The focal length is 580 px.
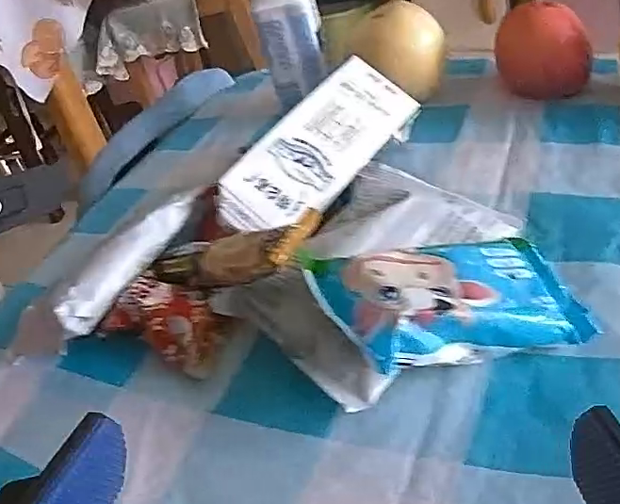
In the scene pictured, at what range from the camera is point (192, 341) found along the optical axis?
0.266m

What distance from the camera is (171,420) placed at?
0.817 ft

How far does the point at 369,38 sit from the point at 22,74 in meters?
1.167

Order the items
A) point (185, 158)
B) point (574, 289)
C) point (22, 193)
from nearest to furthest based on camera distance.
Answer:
1. point (22, 193)
2. point (574, 289)
3. point (185, 158)

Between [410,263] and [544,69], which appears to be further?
[544,69]

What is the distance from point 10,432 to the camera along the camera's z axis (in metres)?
0.268

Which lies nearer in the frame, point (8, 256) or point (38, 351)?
point (38, 351)

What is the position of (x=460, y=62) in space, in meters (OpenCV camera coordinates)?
(0.129, -0.165, 0.475)

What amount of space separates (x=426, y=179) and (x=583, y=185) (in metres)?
0.095

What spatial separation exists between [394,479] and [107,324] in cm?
16.3

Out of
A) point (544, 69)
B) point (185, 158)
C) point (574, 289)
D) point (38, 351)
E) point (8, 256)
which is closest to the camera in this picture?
point (574, 289)

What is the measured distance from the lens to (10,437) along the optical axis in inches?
10.40

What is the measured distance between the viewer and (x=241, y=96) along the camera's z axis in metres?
0.550

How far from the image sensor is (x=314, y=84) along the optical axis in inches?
17.64

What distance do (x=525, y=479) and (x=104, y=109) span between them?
1.767 m

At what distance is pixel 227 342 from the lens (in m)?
0.279

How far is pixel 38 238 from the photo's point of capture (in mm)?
1481

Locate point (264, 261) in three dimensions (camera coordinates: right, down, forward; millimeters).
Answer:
(-20, 4, 249)

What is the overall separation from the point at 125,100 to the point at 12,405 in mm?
1628

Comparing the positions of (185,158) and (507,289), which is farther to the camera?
(185,158)

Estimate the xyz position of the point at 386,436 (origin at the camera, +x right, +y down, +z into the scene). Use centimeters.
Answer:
(2.9, 7.1, 21.3)

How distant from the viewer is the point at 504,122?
1.233 ft

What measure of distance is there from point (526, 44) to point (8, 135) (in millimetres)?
1552
